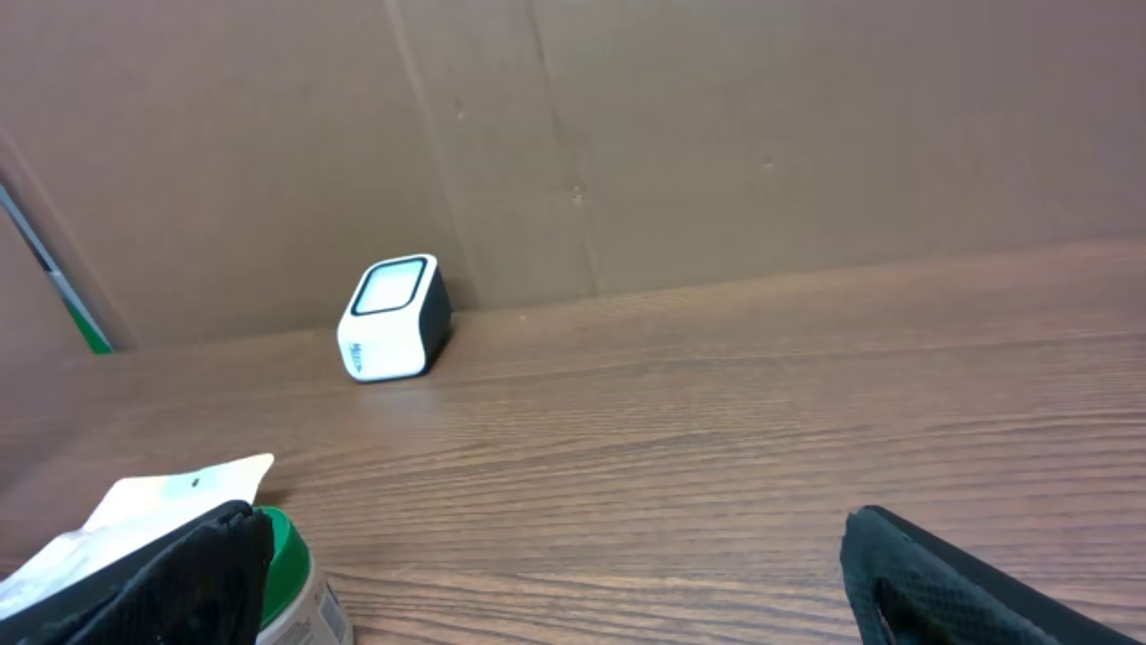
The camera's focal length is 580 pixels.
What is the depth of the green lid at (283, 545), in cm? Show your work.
Actual span ~ 4.4 cm
Edges: (283, 512), (284, 607)
Span in pixels = sqrt((284 - 283)**2 + (607 - 512)**2) = 95 px
Depth = focal length * actual span / span in pixels = 580 * 4.4 / 95 = 26.9 cm
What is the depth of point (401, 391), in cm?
55.9
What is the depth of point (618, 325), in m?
0.581
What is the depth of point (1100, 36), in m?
0.452
